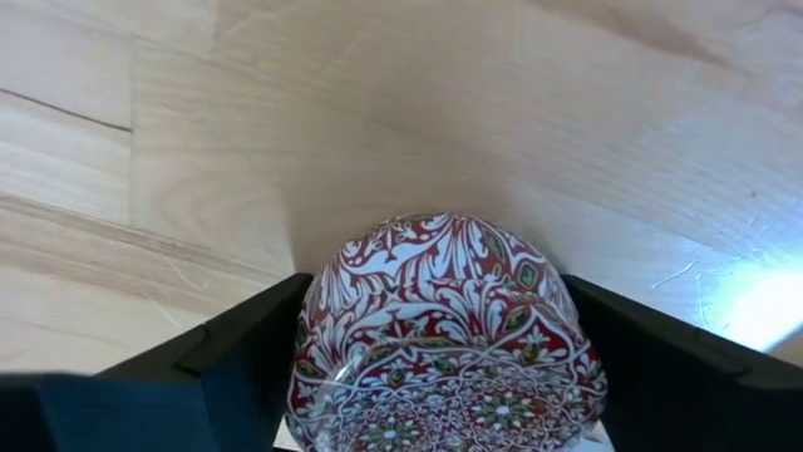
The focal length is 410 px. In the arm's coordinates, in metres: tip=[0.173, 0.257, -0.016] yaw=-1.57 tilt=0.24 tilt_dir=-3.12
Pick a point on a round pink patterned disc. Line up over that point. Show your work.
Round pink patterned disc: pixel (447, 359)
Where the gripper would land: (438, 292)
Gap right in the image ≈ -0.002 m
Gap up in the image ≈ 0.015 m, ignoring height (the point only appears below the landing spot because of the viewpoint)
Image right, in the arm's axes = (cos(yaw), sin(yaw)) = (cos(-1.57), sin(-1.57)) = (0.001, -1.000)
Image up, in the arm's axes = (-sin(yaw), cos(yaw)) = (1.000, 0.001)
Move = gap right × image right + gap up × image up = -0.002 × (0.001, -1.000) + 0.015 × (1.000, 0.001) = (0.015, 0.002) m
Target = tip + move = (0.173, 0.257) + (0.015, 0.002) = (0.188, 0.259) m
Length of the move = √(0.015² + 0.002²) = 0.015 m
Lined up already (within 0.02 m)? 0.015 < 0.02, so yes
